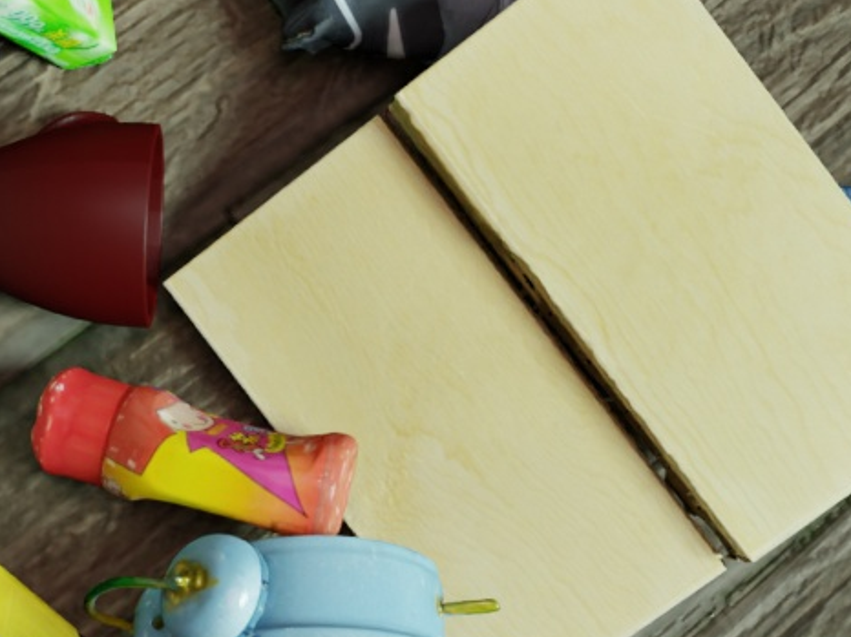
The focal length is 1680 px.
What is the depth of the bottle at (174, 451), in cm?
70.8
